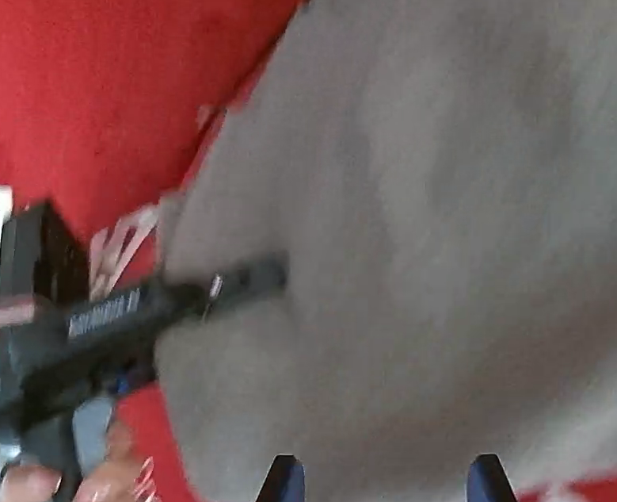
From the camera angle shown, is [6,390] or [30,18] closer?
[6,390]

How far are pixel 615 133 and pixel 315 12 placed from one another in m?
0.22

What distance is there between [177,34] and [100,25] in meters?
0.05

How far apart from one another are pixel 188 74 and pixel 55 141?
4.95 inches

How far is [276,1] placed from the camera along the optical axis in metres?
0.30

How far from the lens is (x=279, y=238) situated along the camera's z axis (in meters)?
0.26

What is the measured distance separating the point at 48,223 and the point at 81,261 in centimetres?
4.6

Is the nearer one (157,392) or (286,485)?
(286,485)

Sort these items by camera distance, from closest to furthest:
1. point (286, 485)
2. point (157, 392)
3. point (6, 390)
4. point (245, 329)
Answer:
point (286, 485)
point (6, 390)
point (245, 329)
point (157, 392)

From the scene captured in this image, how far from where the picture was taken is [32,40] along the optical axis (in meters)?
0.27

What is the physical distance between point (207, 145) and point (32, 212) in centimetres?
21.7

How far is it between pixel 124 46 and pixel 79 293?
161 millimetres

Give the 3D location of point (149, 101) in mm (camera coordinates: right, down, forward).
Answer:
(-122, -116, 349)

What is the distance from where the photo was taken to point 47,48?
0.28 meters

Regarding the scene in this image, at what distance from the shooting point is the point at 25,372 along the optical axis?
0.617 ft

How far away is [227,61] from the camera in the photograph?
1.115 ft

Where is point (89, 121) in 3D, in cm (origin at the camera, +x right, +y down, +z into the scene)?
(-17.0, -10.5, 34.7)

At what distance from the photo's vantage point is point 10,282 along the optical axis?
8.47 inches

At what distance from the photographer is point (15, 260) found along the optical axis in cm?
22.1

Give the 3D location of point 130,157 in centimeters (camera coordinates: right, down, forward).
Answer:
(-15.6, -8.6, 40.5)

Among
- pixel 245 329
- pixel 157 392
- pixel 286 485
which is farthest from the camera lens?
pixel 157 392

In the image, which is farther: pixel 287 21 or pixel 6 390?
pixel 287 21

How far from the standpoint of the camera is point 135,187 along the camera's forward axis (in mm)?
456
